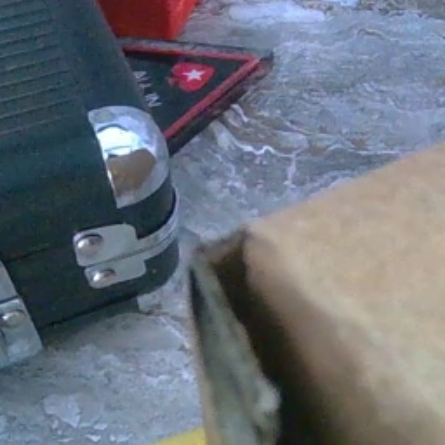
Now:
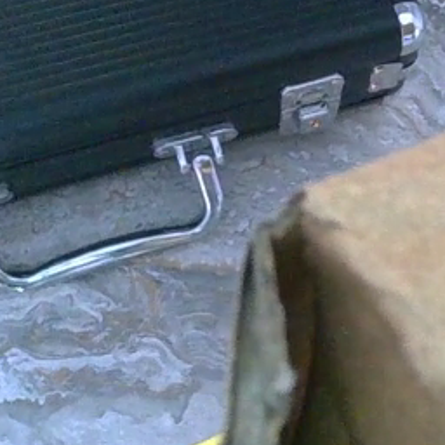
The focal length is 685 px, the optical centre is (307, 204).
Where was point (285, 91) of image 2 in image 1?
out of view
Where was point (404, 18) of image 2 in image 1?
[110, 137]
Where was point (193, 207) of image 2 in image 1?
out of view
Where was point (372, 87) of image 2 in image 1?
[96, 278]
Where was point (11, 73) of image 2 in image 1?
out of view
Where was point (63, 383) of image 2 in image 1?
out of view
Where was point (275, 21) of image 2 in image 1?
out of view
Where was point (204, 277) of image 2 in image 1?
out of view
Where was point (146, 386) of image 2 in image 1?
out of view
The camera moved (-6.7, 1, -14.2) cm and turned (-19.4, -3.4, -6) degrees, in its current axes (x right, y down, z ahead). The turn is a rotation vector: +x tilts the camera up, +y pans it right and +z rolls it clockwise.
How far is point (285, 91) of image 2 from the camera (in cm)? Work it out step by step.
Match in image 1: out of view, so can't triangulate
Depth by eye ≈ 27.3 cm
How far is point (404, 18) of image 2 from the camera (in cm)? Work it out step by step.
Match in image 1: (110, 137)
Lens distortion: small
Corrected for the turn = (110, 137) rotated by (19.4, 3.4, 6) degrees = (158, -133)
Shift in x = 158 - 404 = -246 px
Pixels from centre = 158 - 307 = -149 px
Depth = (focal length · move right - pixels from centre · move ahead) / shift = (685 · (-6.7) - (-149) · (-14.2)) / (-246) = (-4589.5 - 2115.8) / (-246) = -6705.3 / (-246) = 27.3 cm
